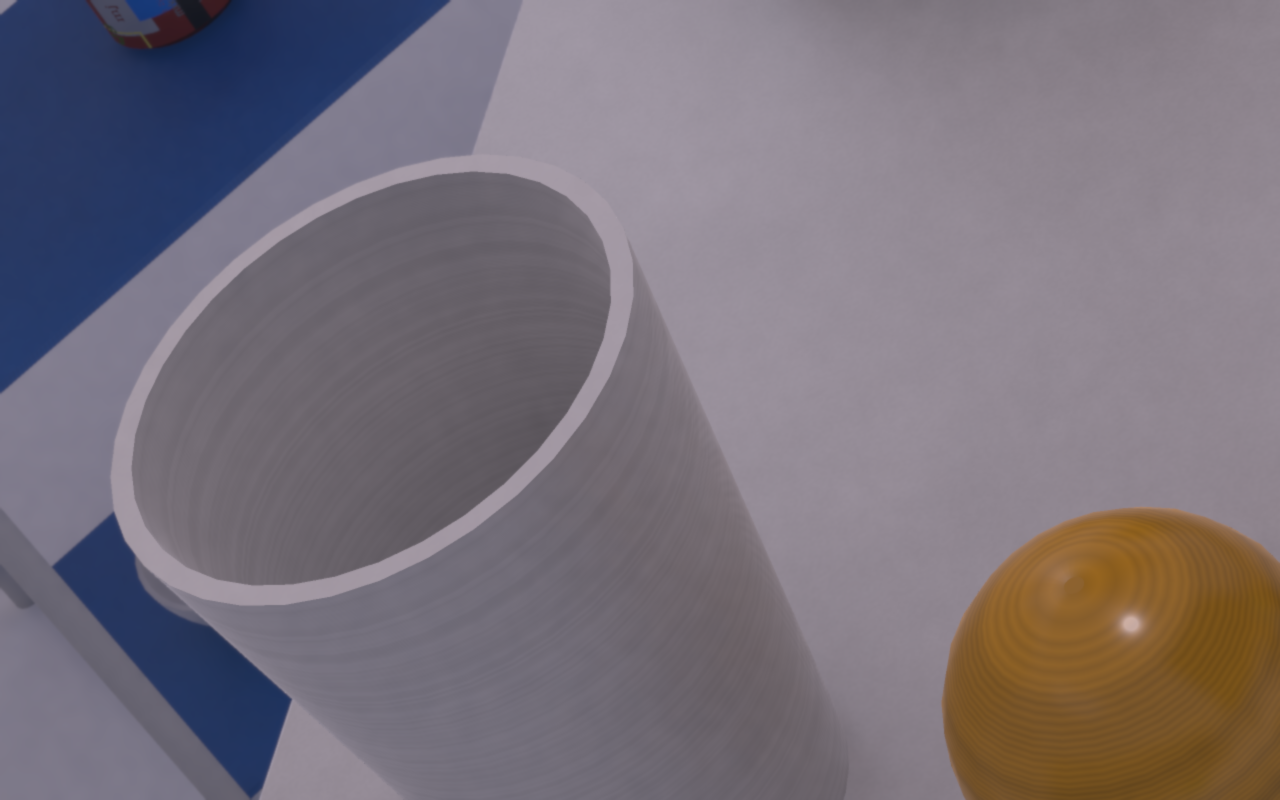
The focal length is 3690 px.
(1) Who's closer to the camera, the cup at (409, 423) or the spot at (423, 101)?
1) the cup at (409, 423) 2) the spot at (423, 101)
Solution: 1)
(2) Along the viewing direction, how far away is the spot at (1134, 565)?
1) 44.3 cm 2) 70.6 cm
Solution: 1)
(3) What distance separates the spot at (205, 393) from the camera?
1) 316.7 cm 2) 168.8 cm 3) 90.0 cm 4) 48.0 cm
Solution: 4)
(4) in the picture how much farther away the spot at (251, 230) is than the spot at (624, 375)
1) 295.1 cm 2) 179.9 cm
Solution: 2)
